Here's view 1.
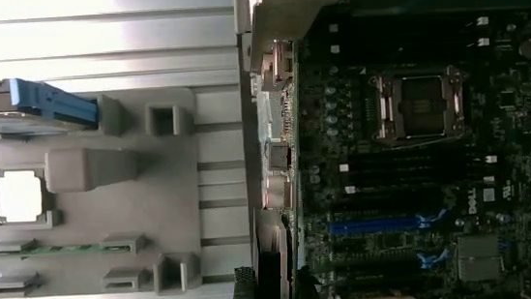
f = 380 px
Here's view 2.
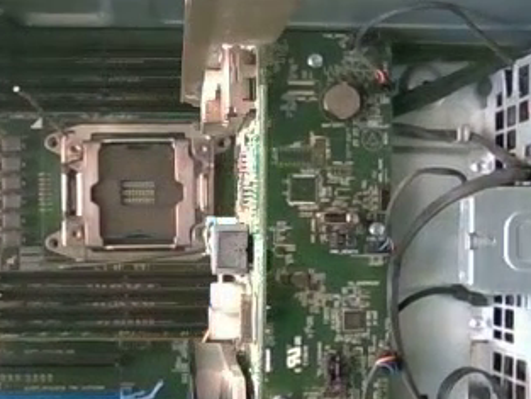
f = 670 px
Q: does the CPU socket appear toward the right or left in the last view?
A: left
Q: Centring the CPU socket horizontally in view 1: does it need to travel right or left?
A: left
